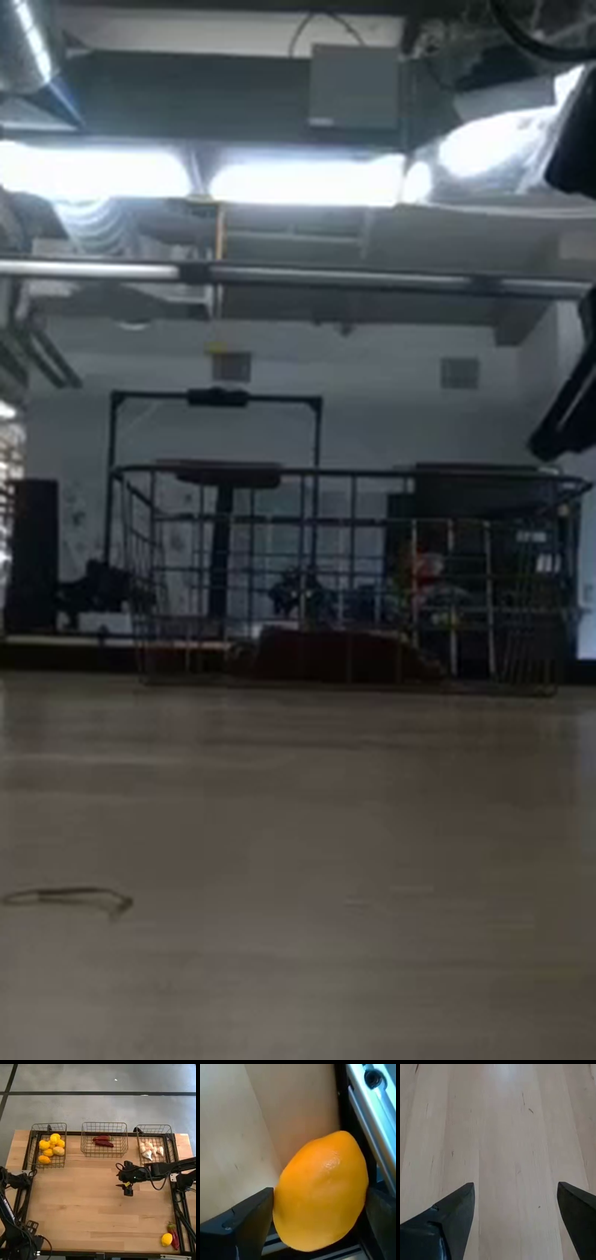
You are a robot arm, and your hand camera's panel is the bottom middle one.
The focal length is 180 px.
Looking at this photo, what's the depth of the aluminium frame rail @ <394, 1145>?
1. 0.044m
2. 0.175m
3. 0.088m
3
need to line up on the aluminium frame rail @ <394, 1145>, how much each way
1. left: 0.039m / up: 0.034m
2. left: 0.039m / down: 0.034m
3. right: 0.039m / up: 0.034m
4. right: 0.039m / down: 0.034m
3
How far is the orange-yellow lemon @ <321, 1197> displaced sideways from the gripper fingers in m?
Right: 0.002m
